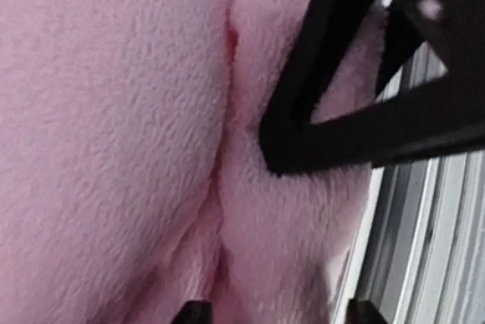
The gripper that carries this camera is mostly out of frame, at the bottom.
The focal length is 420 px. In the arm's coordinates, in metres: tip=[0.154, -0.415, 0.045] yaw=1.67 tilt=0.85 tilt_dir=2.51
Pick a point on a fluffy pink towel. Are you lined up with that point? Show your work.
Fluffy pink towel: at (80, 66)
Where the gripper would land if lowered straight down: (278, 318)
Offset right in the image ≈ -0.044 m
Offset up in the image ≈ 0.060 m
Image right, in the arm's axes = (cos(yaw), sin(yaw)) = (cos(1.67), sin(1.67)) = (-0.099, 0.995)
Image up, in the arm's axes = (-sin(yaw), cos(yaw)) = (-0.995, -0.099)
Move = offset right * image right + offset up * image up = -0.044 * (-0.099, 0.995) + 0.060 * (-0.995, -0.099) = (-0.055, -0.050) m
New position = tip + move = (0.154, -0.415) + (-0.055, -0.050) = (0.099, -0.465) m
Length of the move = sqrt((-0.055)^2 + (-0.050)^2) = 0.074 m
Lined up (within 0.02 m)? 0.074 >= 0.02, so no
